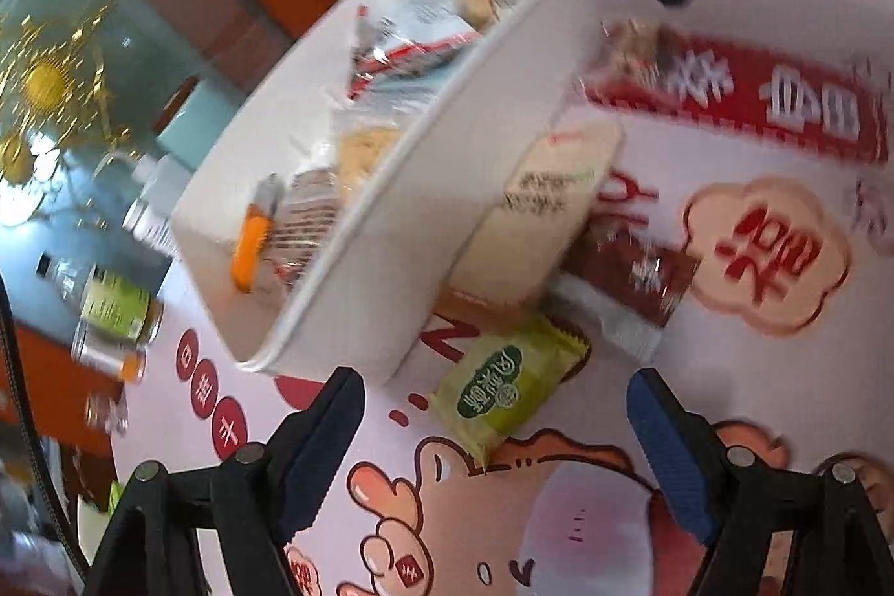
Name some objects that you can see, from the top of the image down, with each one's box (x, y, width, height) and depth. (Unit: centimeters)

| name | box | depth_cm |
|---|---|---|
| beige snack packet | [436, 121, 186, 211] | 17.6 |
| beige snack packet | [336, 125, 66, 80] | 19.7 |
| green snack packet | [430, 316, 159, 153] | 16.5 |

